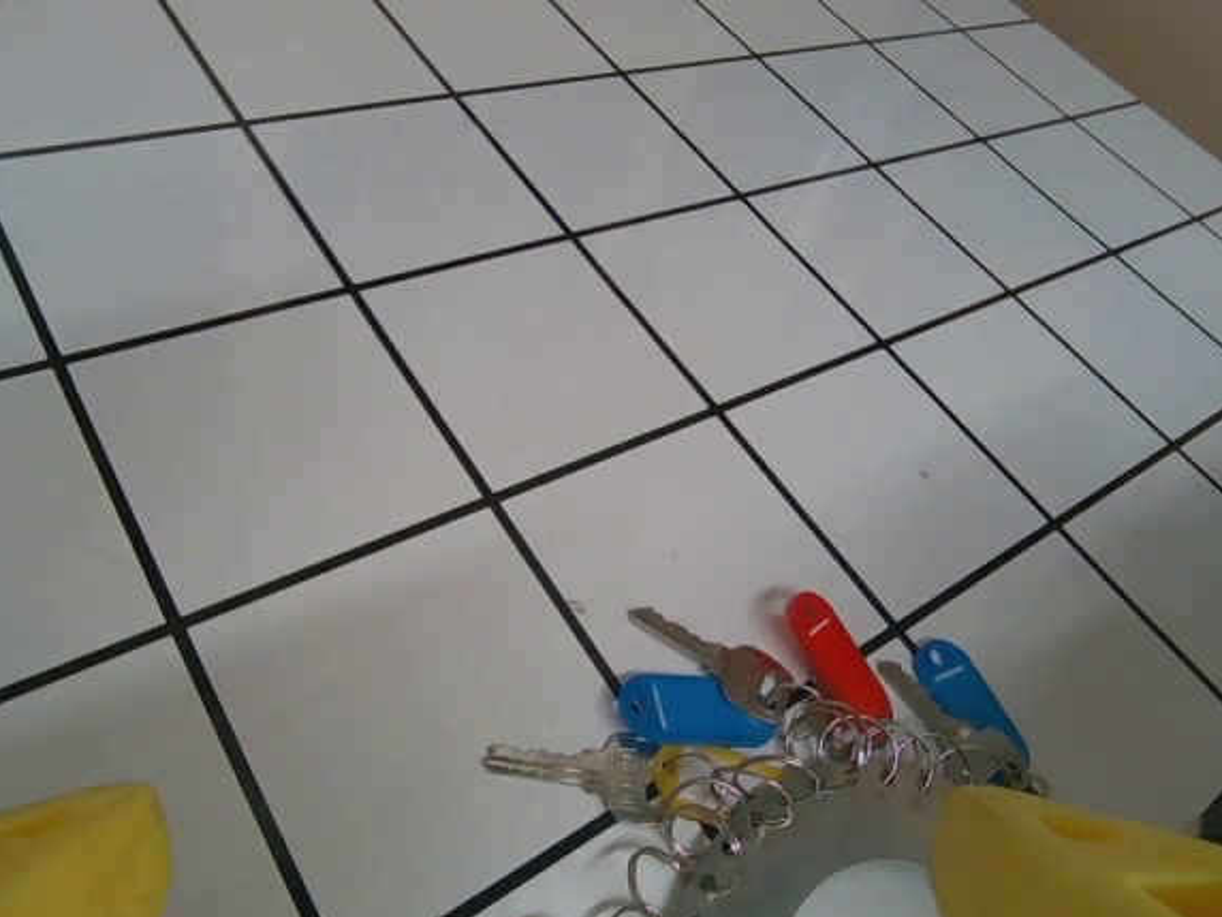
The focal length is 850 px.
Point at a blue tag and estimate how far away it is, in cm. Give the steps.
Pixel: (663, 706)
Endpoints: (620, 708), (746, 712)
Apparent span = sqrt((746 - 620)^2 + (712 - 708)^2) = 126 px
Real span: about 3.8 cm
Distance from the camera = focal length * real span / apparent span = 850 * 3.8 / 126 = 25.6 cm
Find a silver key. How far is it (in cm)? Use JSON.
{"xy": [616, 770], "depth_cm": 23.0}
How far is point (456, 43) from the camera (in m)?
0.411
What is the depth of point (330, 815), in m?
0.207
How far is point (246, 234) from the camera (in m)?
0.307
